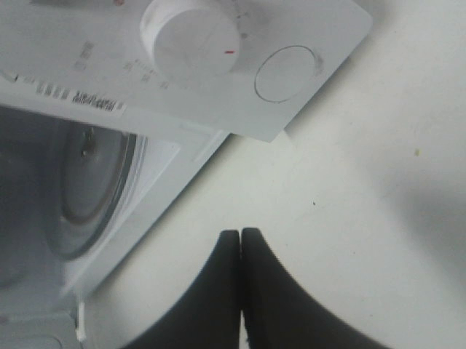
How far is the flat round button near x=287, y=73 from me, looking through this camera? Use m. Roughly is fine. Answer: Around 0.19 metres.
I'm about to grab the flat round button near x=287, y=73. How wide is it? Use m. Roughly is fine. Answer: Close to 0.03 metres.
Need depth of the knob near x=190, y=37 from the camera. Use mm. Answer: Close to 139 millimetres.
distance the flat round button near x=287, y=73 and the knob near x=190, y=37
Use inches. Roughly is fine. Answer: It comes to 3 inches.
